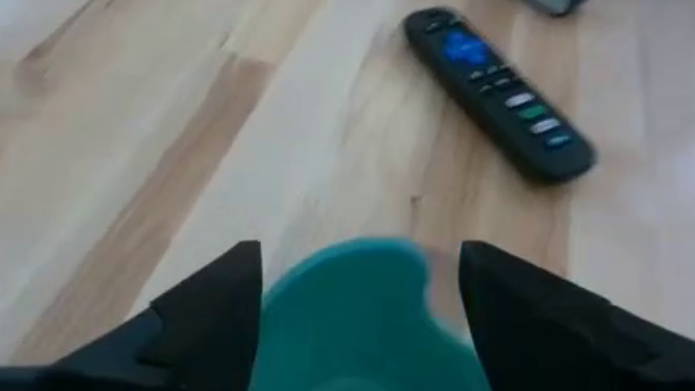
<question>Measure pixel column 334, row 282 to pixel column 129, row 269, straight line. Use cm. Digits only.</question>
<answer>10.8</answer>
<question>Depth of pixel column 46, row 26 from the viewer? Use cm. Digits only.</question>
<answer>28.7</answer>
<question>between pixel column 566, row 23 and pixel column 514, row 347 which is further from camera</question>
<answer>pixel column 566, row 23</answer>
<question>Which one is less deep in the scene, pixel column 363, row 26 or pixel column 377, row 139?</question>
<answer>pixel column 377, row 139</answer>
